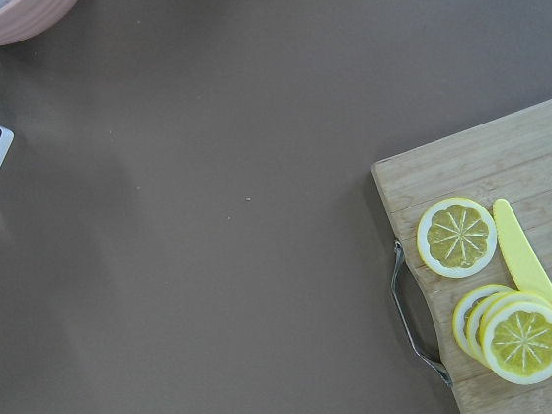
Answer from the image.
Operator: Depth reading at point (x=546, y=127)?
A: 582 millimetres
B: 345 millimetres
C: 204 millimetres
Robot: B
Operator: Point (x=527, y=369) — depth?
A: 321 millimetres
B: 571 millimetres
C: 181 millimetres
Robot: A
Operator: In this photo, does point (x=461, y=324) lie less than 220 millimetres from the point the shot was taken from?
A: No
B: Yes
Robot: A
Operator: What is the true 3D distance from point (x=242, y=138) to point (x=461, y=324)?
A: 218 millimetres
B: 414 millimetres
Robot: A
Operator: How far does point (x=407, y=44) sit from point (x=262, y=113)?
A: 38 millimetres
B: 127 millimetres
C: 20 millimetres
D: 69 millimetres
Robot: B
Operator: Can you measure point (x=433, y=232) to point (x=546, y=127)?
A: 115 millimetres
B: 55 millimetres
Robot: A
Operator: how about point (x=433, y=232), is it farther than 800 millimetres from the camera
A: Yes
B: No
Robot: B
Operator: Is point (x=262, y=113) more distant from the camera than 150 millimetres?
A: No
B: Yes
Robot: B
